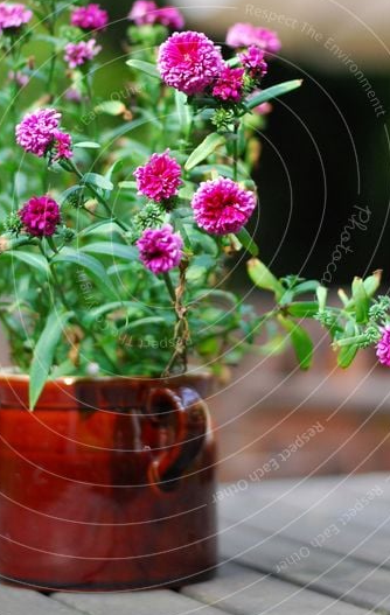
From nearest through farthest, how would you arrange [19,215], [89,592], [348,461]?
[19,215] < [89,592] < [348,461]

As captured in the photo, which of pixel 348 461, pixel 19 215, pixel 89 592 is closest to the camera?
pixel 19 215

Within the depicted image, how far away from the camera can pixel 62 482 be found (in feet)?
3.15

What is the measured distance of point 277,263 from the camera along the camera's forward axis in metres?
4.18

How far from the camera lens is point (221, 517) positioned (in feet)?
4.28

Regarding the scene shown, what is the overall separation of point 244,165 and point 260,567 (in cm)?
36

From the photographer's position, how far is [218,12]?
3.31 metres

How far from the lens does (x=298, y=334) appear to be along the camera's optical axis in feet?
3.07

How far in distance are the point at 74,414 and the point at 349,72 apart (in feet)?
11.5

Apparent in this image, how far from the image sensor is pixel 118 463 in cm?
96

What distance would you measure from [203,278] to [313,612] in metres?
0.28

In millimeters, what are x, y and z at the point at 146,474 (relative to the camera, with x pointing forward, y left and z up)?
(960, 39, -134)

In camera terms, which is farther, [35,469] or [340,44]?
[340,44]

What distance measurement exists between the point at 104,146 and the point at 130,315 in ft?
0.47

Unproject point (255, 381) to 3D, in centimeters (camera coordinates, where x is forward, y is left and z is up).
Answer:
(313, -16, -19)

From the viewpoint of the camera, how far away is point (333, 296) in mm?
3351

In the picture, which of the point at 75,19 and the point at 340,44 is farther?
the point at 340,44

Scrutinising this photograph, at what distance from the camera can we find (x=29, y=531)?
3.21 feet

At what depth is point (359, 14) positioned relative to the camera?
9.10 ft

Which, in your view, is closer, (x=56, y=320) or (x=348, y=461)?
(x=56, y=320)

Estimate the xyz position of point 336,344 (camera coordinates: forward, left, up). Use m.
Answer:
(0.84, -0.10, -0.03)

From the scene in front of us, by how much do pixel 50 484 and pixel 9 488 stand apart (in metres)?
0.04

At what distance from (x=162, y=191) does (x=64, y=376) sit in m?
0.23
